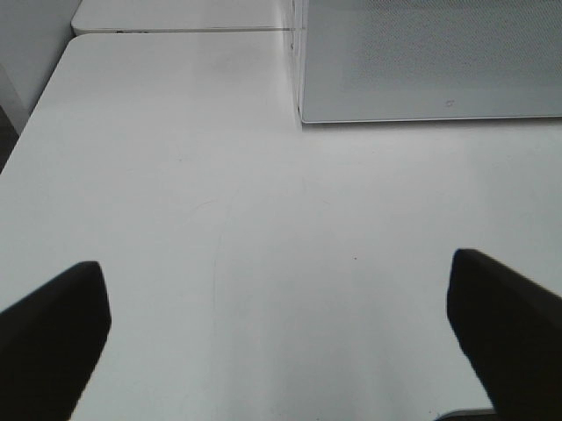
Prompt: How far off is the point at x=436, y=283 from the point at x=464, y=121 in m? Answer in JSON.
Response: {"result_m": 0.245}

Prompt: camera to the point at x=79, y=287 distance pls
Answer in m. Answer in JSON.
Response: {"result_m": 0.105}

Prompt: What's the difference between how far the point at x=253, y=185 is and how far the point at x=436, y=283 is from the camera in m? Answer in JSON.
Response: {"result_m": 0.080}

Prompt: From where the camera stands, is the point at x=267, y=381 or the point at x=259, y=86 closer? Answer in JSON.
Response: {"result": "point at x=267, y=381"}

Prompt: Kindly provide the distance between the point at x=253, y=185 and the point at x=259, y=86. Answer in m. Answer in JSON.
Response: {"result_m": 0.185}

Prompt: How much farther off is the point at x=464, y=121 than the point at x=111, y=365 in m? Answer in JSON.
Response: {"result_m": 0.195}

